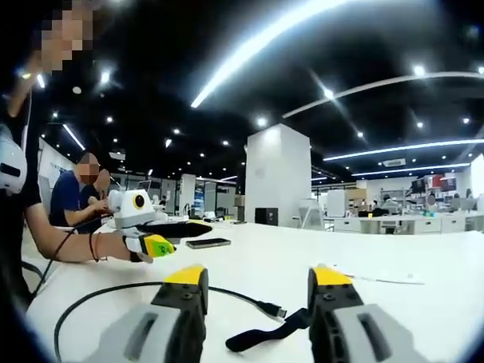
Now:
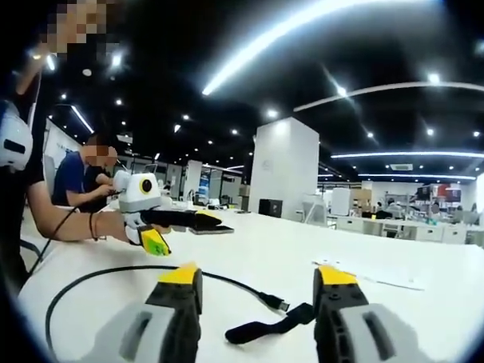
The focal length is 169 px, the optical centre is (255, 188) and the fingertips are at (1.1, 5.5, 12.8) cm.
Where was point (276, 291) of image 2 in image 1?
[274, 299]
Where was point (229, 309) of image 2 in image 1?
[229, 319]
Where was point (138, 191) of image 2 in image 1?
[132, 207]
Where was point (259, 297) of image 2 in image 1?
[257, 305]
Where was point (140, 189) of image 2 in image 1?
[133, 204]
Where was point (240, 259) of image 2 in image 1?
[237, 270]
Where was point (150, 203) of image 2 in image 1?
[144, 218]
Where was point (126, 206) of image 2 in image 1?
[121, 222]
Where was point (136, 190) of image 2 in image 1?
[130, 206]
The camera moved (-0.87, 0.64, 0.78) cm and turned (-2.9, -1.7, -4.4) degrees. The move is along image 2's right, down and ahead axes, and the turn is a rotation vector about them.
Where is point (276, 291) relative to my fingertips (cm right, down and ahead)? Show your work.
In image 1: (274, 299)
Lens distortion: too large to triangulate
Depth ≈ 22.8 cm
Right of the camera ≈ 3.3 cm
Down from the camera ≈ 16.3 cm
From the fingertips = (right, down, depth) - fingertips = (3.3, 16.3, 22.8) - (1.1, 5.5, 12.8) = (2.2, 10.8, 10.0) cm
Between the fingers? no
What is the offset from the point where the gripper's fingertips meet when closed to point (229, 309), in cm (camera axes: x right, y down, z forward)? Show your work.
In image 1: (229, 319)
Lens distortion: too large to triangulate
Depth ≈ 17.0 cm
Right of the camera ≈ -3.3 cm
Down from the camera ≈ 15.3 cm
From the fingertips = (right, down, depth) - fingertips = (-3.3, 15.3, 17.0) - (1.1, 5.5, 12.8) = (-4.4, 9.8, 4.2) cm
Between the fingers? no
